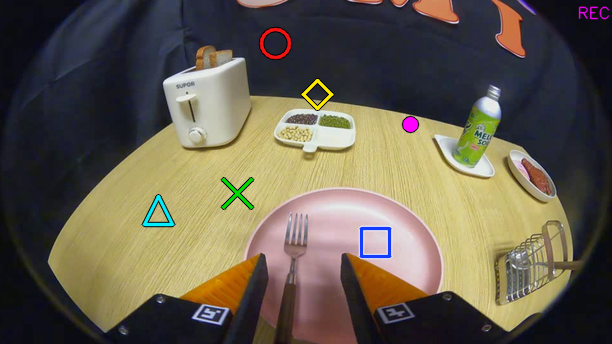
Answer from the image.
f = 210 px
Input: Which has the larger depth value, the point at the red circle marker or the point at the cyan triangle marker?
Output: Looks like the point at the red circle marker.
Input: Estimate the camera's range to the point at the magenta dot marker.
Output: The camera is 50.5 centimeters from the point at the magenta dot marker.
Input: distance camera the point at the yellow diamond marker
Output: 64.9 centimeters, roughly.
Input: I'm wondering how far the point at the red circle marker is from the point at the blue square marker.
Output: About 68.2 centimeters.
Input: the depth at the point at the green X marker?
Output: Depth: 28.5 centimeters.
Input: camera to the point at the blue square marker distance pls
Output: Its depth is about 21.9 centimeters.
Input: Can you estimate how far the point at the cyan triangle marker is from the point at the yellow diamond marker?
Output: Roughly 59.5 centimeters.
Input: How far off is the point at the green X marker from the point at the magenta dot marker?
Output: roughly 47.5 centimeters
